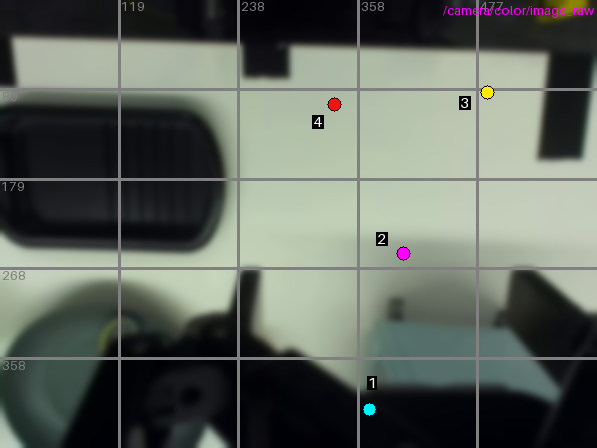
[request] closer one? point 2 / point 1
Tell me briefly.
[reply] point 1
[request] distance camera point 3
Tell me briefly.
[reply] 0.486 m.
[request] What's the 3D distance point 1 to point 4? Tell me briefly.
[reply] About 0.441 m.
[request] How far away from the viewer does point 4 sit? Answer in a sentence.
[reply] It's 0.490 m away.
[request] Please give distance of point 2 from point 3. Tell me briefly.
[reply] Just about 0.197 m.
